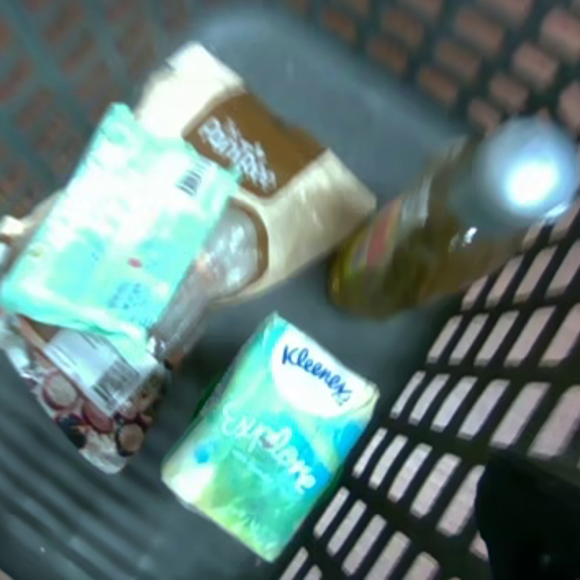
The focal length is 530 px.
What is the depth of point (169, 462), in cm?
19.5
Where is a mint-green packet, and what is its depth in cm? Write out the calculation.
Location: (95, 276)
Edge pixels: (56, 202), (182, 277)
Span in pixels = √((182 - 56)² + (277 - 202)²) = 147 px
Physical span ≈ 7.4 cm
Distance = focal length · physical span / span in pixels = 530 · 7.4 / 147 = 26.7 cm
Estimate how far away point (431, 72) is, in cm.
31.4
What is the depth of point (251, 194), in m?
0.302
